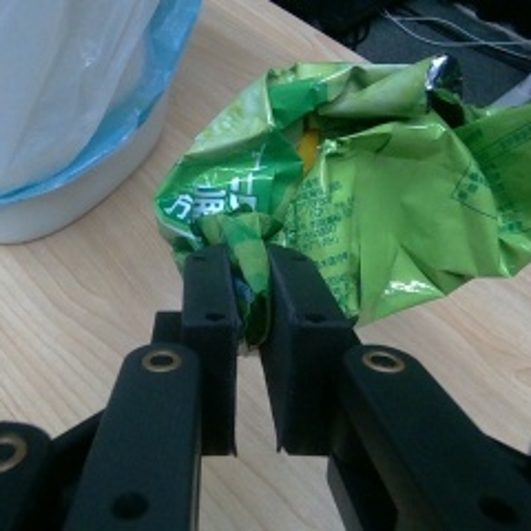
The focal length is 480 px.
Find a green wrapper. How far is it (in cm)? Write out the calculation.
Pixel: (419, 189)
Opposite edges: (356, 64), (432, 298)
Size in pixels = sqrt((432 - 356)^2 + (298 - 64)^2) = 246 px
True size ≈ 6.4 cm
Distance from the camera = focal length * true size / size in pixels = 480 * 6.4 / 246 = 12.5 cm
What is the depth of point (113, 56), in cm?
19.5
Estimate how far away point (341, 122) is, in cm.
13.0
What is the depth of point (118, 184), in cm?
30.8
